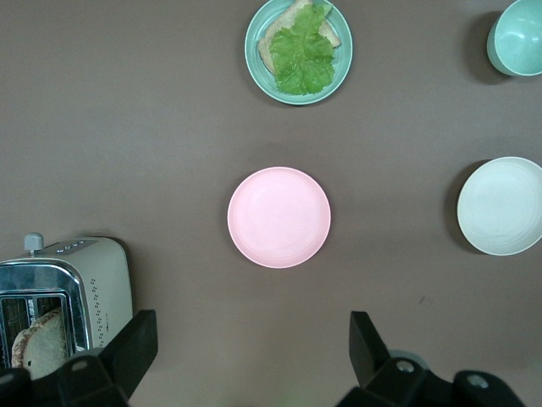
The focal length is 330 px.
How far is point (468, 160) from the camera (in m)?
0.651
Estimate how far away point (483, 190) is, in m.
0.645
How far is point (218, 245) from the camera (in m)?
0.657
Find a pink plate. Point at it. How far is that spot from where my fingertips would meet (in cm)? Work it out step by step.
Where the fingertips would meet: pixel (253, 331), depth: about 16.4 cm
Pink plate: pixel (278, 217), depth: about 64.9 cm
Ahead = object depth - fingertip depth = 64.9 - 16.4 = 48.5 cm
Right of the fingertips: about 1.9 cm
Down from the fingertips: about -4.2 cm
Straight-line distance = sqrt(ahead^2 + right^2 + down^2) = sqrt(48.5^2 + 1.9^2 + (-4.2)^2) = 48.7 cm
